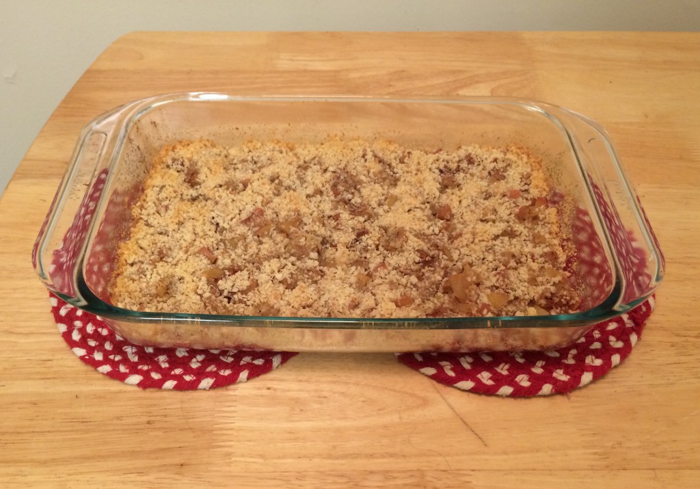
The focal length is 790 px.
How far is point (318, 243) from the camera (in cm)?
53.0
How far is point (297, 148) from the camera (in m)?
0.58
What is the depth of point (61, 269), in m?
0.46
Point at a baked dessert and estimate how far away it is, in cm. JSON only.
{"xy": [344, 232], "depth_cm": 53.5}
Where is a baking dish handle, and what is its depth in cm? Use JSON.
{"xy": [617, 212], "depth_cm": 49.1}
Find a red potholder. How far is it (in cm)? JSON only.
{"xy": [537, 364], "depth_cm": 46.9}
